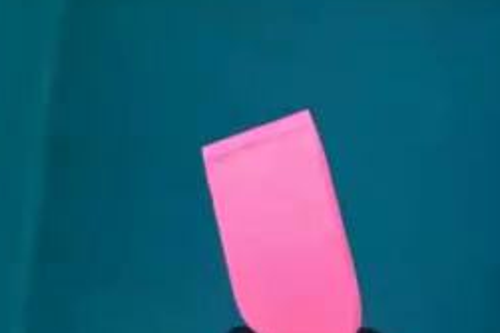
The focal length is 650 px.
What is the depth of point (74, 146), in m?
0.19
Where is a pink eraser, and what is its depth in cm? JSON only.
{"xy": [289, 262], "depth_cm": 10.5}
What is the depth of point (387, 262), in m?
0.20
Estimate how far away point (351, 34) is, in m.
0.19
